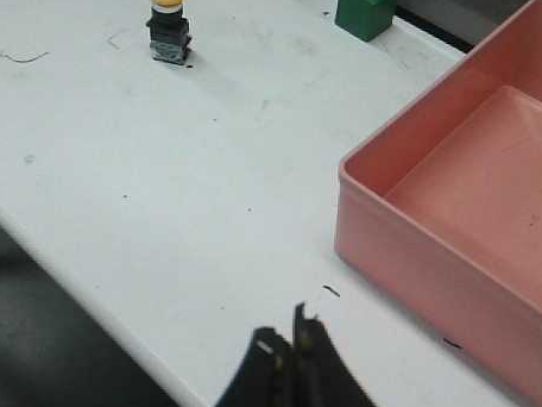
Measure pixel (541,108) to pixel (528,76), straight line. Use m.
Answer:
Roughly 0.036 m.
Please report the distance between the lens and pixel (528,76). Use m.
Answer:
Estimated at 0.598 m.
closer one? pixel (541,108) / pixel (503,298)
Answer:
Looks like pixel (503,298).
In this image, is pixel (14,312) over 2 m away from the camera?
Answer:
Nope
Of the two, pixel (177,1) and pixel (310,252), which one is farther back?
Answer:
Farther: pixel (177,1)
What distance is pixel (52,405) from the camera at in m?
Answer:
Approximately 1.128 m.
